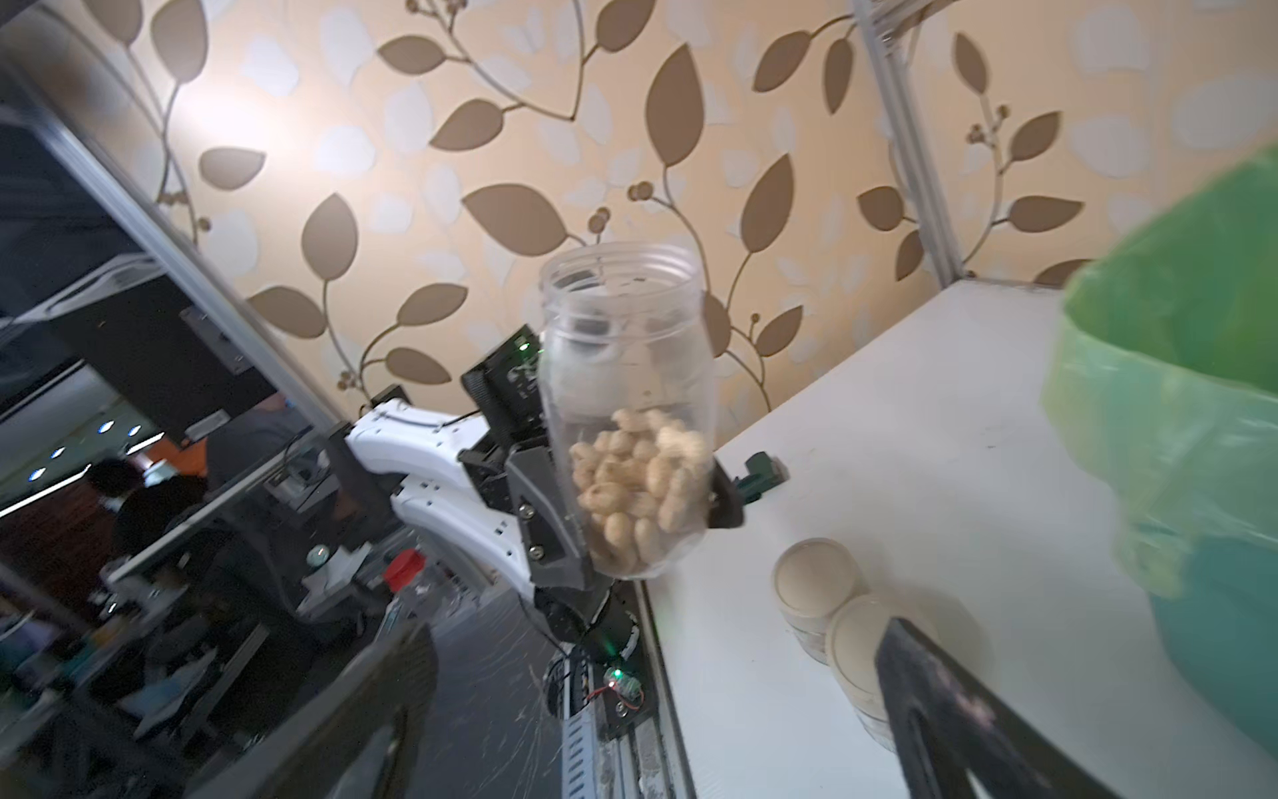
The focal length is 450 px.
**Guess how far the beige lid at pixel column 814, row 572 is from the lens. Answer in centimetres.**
Roughly 40.8 cm from the viewpoint.

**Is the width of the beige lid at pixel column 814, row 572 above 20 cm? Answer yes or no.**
no

